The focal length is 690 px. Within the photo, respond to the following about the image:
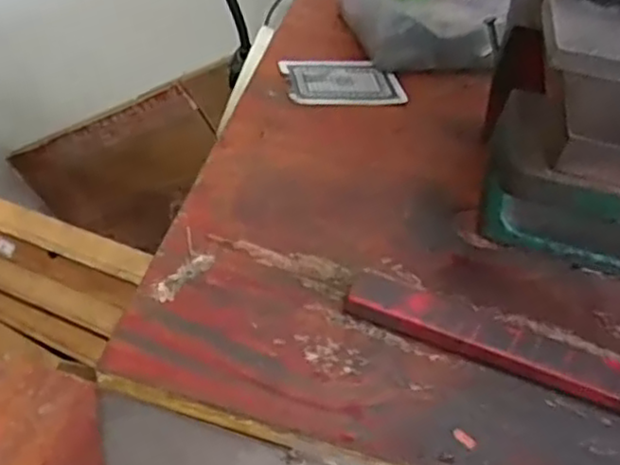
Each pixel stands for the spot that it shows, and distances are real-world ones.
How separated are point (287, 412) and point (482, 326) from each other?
0.349 ft

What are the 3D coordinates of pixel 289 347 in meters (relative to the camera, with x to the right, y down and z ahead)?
(-0.011, 0.055, 0.332)

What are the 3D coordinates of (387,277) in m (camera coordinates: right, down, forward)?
(0.040, 0.023, 0.371)

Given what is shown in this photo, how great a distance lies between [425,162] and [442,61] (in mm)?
115

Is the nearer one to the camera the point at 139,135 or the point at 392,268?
the point at 392,268

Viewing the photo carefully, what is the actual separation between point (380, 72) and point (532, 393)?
0.918 ft

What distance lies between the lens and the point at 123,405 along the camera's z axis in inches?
12.50

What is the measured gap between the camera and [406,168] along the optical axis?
1.493ft

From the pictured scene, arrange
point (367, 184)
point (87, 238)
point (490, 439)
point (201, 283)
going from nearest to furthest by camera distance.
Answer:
point (490, 439) < point (201, 283) < point (367, 184) < point (87, 238)

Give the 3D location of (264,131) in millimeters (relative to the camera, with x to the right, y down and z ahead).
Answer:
(-31, -67, 455)

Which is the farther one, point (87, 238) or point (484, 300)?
point (87, 238)

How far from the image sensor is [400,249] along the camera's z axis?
0.395 meters

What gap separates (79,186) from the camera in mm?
947

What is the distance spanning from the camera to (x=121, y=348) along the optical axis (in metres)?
0.313

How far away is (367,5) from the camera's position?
518 mm

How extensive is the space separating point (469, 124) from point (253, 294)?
227mm

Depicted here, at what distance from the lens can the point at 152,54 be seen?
78.0 centimetres

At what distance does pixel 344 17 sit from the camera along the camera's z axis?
1.896 ft

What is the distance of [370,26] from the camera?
52.3 centimetres

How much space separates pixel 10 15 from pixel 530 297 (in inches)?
28.14

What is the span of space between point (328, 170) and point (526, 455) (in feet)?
0.657

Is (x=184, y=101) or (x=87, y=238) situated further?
(x=184, y=101)

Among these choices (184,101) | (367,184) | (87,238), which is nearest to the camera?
(367,184)
